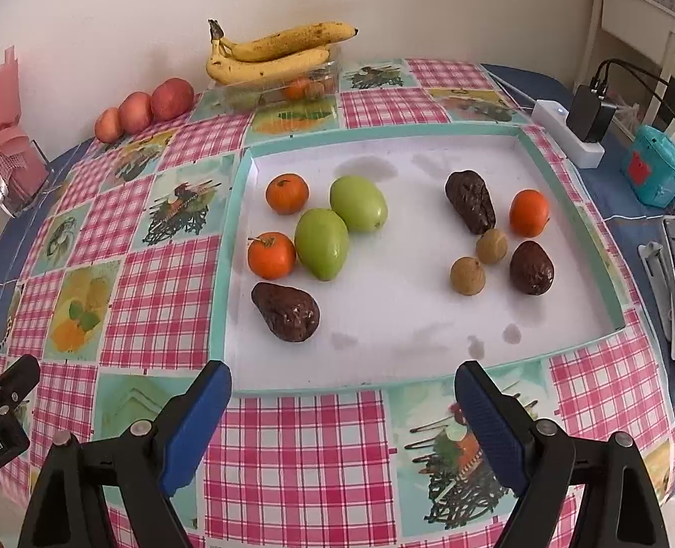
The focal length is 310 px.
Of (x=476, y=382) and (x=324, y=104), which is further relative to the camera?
(x=324, y=104)

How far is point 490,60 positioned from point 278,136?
45.0 cm

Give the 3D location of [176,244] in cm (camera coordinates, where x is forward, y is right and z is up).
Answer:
(27.3, -15.8, 3.0)

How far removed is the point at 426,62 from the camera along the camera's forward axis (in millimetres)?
429

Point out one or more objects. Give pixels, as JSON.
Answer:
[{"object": "teal box", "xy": [657, 167]}, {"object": "charger", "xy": [591, 116]}]

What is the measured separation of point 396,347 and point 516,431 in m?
0.135

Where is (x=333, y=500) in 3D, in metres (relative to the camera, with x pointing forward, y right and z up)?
(0.150, -0.003, -0.137)

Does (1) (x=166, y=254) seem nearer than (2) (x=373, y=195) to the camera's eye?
No

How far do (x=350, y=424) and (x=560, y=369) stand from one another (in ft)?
0.510

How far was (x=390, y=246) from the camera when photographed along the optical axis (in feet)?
0.779

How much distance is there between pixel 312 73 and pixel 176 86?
0.833 feet

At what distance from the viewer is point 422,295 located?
0.215m

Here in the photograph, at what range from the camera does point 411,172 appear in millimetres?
278

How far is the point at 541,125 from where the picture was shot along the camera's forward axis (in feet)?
0.996

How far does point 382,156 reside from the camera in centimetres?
29.4

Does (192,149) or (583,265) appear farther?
(192,149)

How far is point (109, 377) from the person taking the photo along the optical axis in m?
0.205

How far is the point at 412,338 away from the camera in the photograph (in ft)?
0.657
